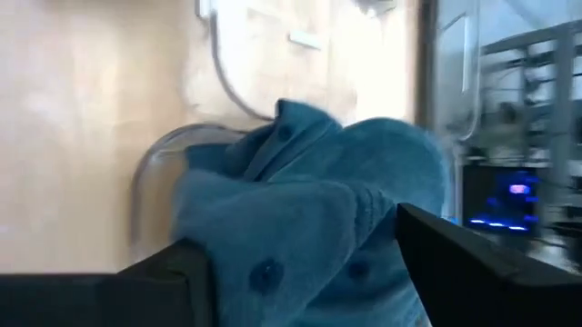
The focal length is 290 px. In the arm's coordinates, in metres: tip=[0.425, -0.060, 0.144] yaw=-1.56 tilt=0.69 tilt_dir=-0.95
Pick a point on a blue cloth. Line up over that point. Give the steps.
Blue cloth: at (287, 240)
Going straight down, the gripper lands at: (321, 214)
Error right in the image ≈ -0.022 m
Error up in the image ≈ -0.004 m
Image right, in the arm's axes = (cos(yaw), sin(yaw)) = (cos(-1.56), sin(-1.56)) = (0.011, -1.000)
Image up, in the arm's axes = (-sin(yaw), cos(yaw)) = (1.000, 0.011)
Move = error right * image right + error up * image up = -0.022 * (0.011, -1.000) + (-0.004) * (1.000, 0.011) = (-0.004, 0.022) m
Target = tip + move = (0.425, -0.060) + (-0.004, 0.022) = (0.421, -0.038) m
Distance to move = sqrt((-0.004)^2 + 0.022^2) = 0.022 m
Already lined up (within 0.02 m)? 0.022 >= 0.02, so no
